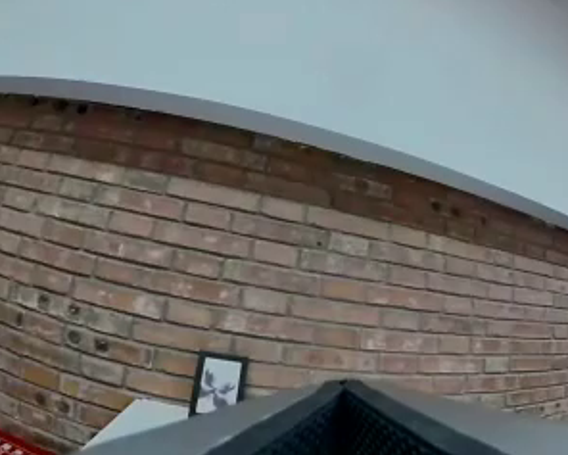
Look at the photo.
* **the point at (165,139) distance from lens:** 741 mm
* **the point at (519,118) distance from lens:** 746 mm
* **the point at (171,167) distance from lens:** 726 mm
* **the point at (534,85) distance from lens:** 805 mm
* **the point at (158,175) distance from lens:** 718 mm
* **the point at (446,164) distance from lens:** 659 mm
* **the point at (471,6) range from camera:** 854 mm
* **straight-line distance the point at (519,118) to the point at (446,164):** 432 mm
